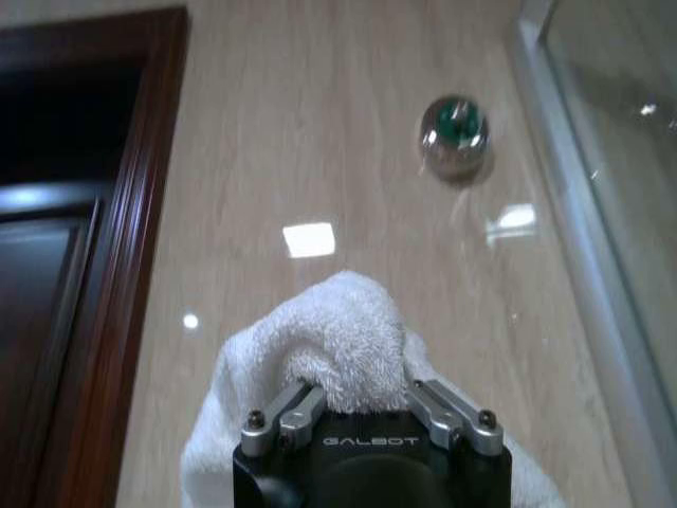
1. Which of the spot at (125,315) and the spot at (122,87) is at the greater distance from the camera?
The spot at (122,87) is further away.
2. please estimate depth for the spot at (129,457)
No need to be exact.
I'd say 35 cm.
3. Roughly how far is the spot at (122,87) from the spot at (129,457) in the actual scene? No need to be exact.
Just about 43 cm.
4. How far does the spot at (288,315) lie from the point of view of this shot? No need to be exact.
I'd say 17 cm.
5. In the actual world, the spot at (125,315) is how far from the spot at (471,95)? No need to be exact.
That's roughly 50 cm.
